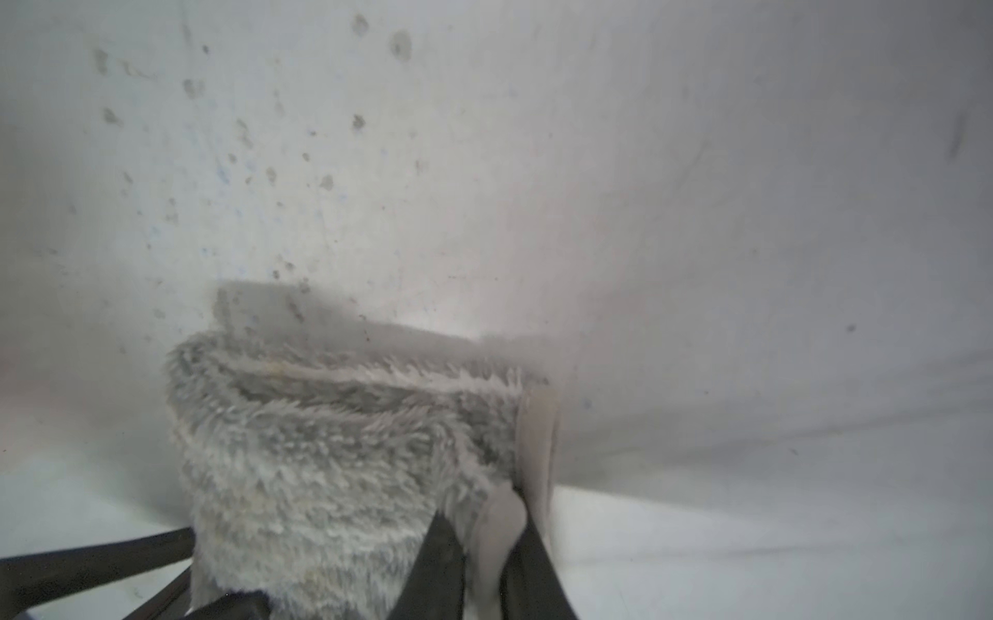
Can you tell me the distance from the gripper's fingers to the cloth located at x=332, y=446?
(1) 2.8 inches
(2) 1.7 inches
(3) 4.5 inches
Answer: 2
